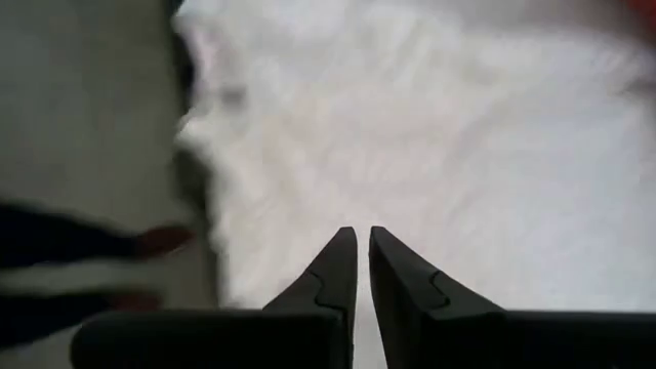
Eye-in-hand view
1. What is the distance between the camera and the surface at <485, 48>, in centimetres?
The depth is 45.3 cm.
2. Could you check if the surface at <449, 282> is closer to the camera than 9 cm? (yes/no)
Yes.
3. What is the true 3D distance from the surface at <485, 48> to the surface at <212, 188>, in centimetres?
Around 40.7 cm, point to point.
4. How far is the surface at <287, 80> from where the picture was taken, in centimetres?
44.0 cm, roughly.
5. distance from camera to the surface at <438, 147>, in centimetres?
About 41.0 cm.
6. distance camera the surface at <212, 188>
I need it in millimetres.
I'd say 397 mm.
